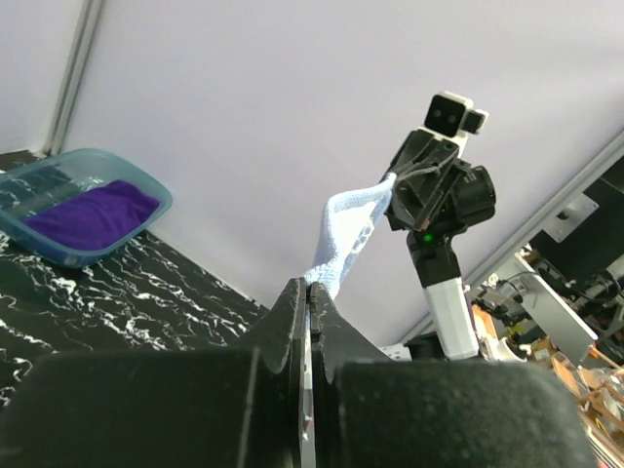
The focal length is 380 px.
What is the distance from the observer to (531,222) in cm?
79.0

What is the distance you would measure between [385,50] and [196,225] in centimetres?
61.2

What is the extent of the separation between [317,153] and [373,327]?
47.5 centimetres

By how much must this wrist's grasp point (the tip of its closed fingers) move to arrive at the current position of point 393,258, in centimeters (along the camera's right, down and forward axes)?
(19.3, 3.2, 76.1)

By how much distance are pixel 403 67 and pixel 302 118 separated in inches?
9.05

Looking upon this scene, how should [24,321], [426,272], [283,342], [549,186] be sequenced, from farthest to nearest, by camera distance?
[549,186]
[24,321]
[426,272]
[283,342]

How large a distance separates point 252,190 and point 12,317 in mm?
523

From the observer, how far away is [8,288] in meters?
0.635

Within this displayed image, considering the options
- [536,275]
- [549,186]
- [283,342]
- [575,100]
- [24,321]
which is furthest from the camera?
[536,275]

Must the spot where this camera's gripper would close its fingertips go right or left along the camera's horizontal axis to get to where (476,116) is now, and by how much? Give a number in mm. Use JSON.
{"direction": "right", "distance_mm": 182}

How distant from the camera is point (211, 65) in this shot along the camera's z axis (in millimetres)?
824

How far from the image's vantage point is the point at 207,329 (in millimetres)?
806

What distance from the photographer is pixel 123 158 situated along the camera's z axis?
37.58 inches

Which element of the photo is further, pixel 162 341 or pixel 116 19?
pixel 116 19

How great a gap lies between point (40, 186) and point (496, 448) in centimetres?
103.2

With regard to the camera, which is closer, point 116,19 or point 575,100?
point 575,100

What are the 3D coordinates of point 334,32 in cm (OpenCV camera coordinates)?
(4.3, -40.7, 75.0)

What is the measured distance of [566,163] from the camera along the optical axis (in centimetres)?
75.4

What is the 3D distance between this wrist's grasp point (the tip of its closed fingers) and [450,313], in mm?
453

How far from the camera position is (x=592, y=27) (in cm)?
66.4

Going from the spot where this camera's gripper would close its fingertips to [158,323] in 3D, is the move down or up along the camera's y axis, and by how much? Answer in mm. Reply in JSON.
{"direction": "down", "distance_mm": 150}

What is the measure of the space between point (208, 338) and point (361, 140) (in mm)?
531

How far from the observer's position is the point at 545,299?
897mm

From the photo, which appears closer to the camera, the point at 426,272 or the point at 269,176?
the point at 426,272

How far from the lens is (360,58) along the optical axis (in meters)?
0.760

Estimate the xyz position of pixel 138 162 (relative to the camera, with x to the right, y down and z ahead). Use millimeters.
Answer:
(-440, -190, 954)

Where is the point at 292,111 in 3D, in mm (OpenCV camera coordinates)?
(-45, -275, 828)
